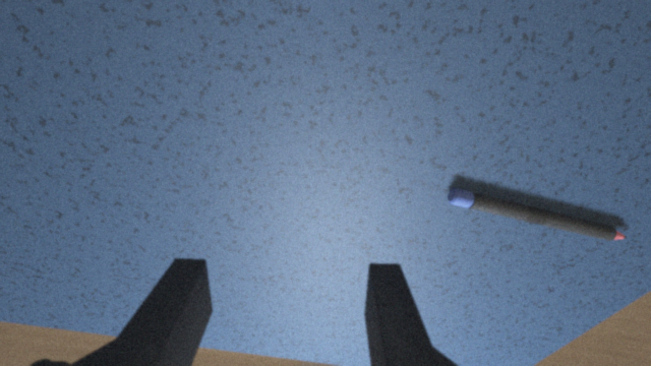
What vertical offset, in the gripper frame, lies between the point at [454, 125] and the gripper's approach axis? -> up: 0.035 m
How far do I shift left or right to line up with the point at [587, 78]? -> right: 0.117 m
How far do I need to slide sideways to line up with the point at [237, 249]? -> left: 0.040 m
Estimate the vertical offset, in the gripper's frame, from the end-effector axis to the point at [587, 78]. -> up: 0.055 m
How far off is the pen at pixel [532, 215] from the hand's fingertips? -> 0.140 m
